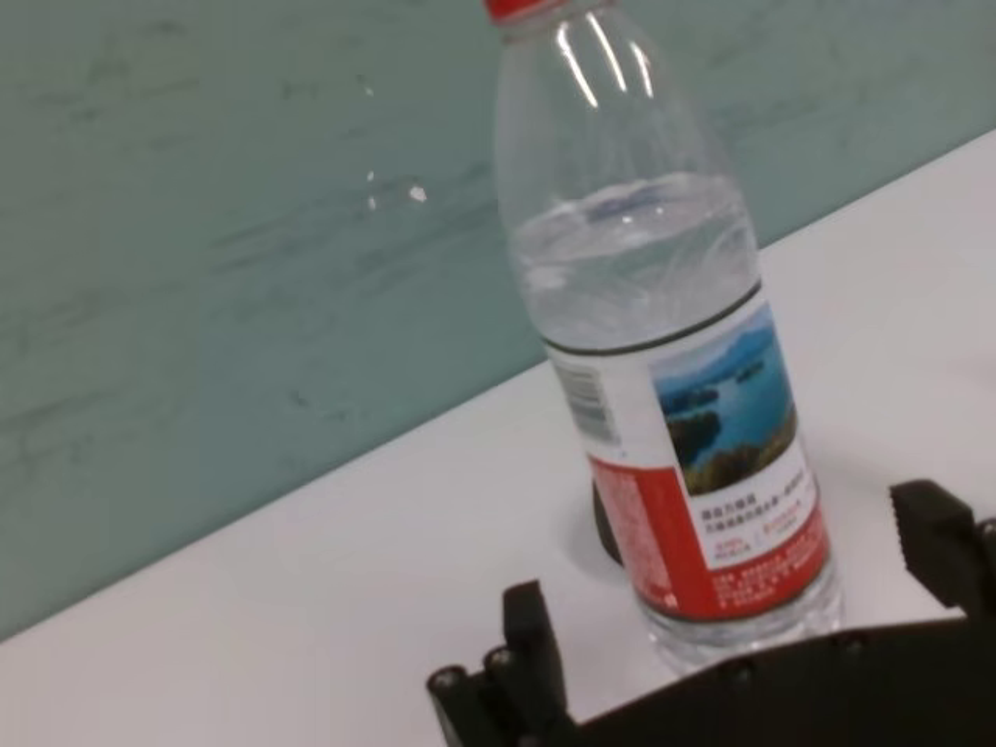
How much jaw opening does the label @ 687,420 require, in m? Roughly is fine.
around 0.06 m
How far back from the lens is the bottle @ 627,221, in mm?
around 226 mm
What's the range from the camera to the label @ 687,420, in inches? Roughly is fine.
around 9 in
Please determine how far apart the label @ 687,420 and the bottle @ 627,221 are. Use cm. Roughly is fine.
around 5 cm
